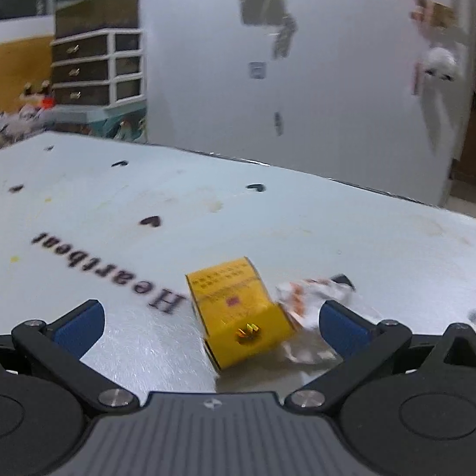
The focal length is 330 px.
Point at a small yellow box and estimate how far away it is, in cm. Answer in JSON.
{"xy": [240, 323], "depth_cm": 20.6}
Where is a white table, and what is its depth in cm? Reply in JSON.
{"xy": [387, 249], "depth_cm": 34.9}
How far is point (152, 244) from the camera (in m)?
0.364
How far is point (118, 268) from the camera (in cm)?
32.7
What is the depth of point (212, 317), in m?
0.225
